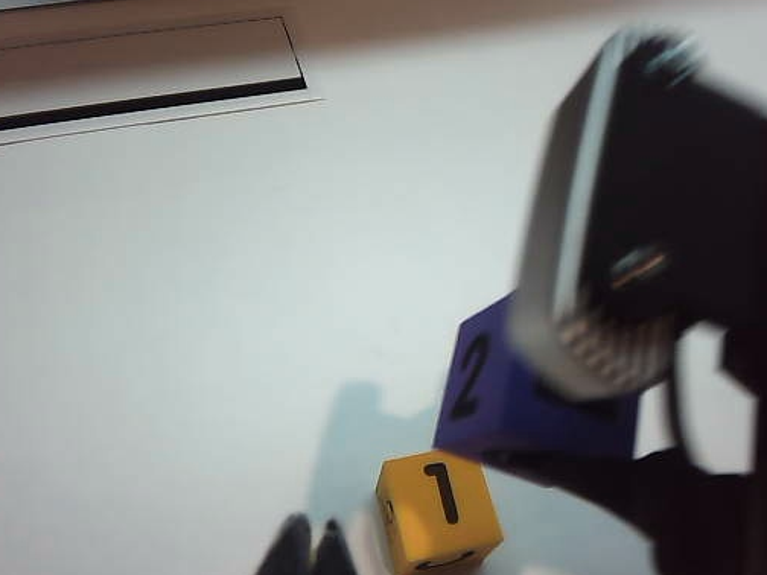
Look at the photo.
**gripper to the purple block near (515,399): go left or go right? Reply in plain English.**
Should be right.

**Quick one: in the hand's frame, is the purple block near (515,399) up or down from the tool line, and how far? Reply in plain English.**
It's 7.4 centimeters down.

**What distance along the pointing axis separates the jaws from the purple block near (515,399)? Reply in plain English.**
12.1 centimeters.

